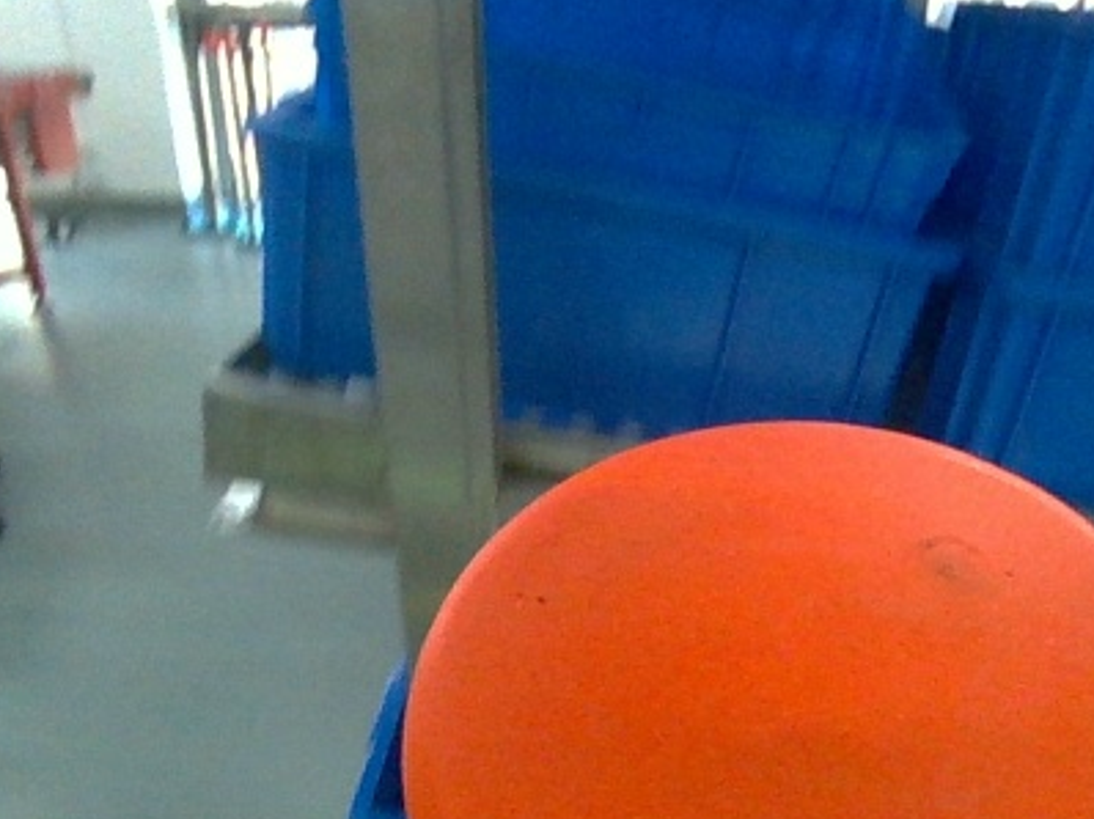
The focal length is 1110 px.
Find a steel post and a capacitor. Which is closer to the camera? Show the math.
Steel post: at (421, 221), depth ≈ 59.8 cm
Capacitor: at (831, 768), depth ≈ 6.2 cm
Depths: 6.2 < 59.8
Answer: capacitor
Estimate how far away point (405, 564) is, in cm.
69.8
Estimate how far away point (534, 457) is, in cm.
72.8
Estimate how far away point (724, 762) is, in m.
0.062
